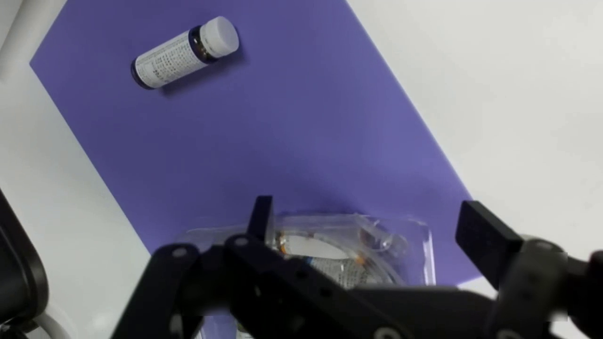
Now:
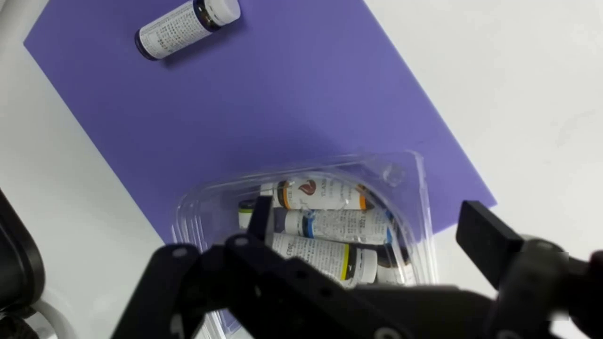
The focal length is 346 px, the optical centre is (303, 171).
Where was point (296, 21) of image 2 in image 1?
[297, 56]
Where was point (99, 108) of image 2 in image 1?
[99, 132]
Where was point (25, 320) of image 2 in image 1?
[26, 334]
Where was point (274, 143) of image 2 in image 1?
[272, 181]
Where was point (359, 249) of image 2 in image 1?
hidden
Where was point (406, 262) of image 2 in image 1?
hidden
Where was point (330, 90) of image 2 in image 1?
[331, 130]
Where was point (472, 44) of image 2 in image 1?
[491, 91]
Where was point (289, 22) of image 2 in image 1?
[289, 56]
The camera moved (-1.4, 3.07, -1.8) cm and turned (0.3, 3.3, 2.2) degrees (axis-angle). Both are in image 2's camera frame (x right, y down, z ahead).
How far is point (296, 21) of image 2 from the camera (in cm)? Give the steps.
In image 1: (297, 56)
Lens distortion: small
With the camera's turn undone = (297, 56) rotated by (-0.3, -3.3, -2.2) degrees = (273, 58)
Parallax in y = 58 − 21 = 37 px
Pixels from centre = 58 − 171 = -113 px
Depth = (focal length × move down − pixels from centre × move ahead) ÷ parallax = (346 × 3.07 − (-113) × (-1.8)) ÷ 37 = (1062.22 − 203.4) ÷ 37 = 858.82 ÷ 37 = 23.2 cm
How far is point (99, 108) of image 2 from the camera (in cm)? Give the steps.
In image 1: (99, 132)
Lens distortion: small
With the camera's turn undone = (99, 132) rotated by (-0.3, -3.3, -2.2) degrees = (70, 141)
Parallax in y = 141 − 108 = 33 px
Pixels from centre = 141 − 171 = -30 px
Depth = (focal length × move down − pixels from centre × move ahead) ÷ parallax = (346 × 3.07 − (-30) × (-1.8)) ÷ 33 = (1062.22 − 54) ÷ 33 = 1008.22 ÷ 33 = 30.6 cm
